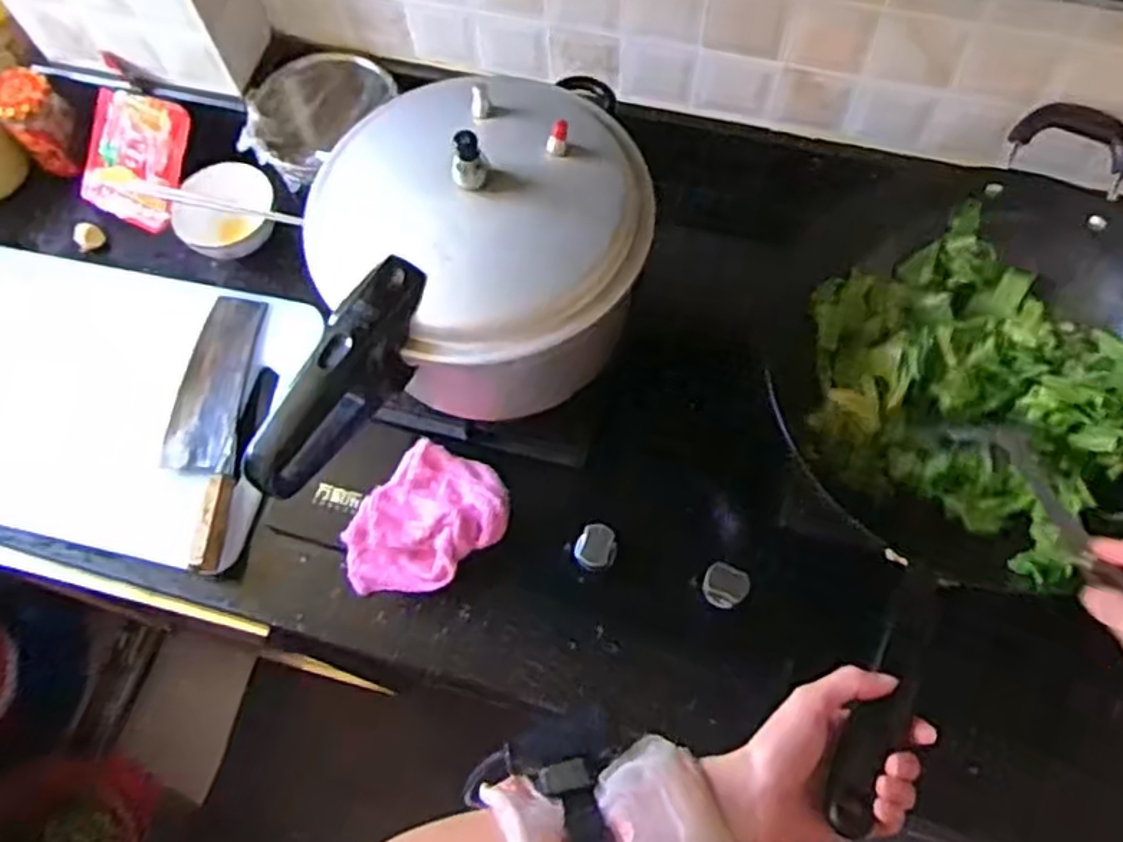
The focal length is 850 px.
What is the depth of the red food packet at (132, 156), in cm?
94.0
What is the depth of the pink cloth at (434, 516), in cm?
78.2
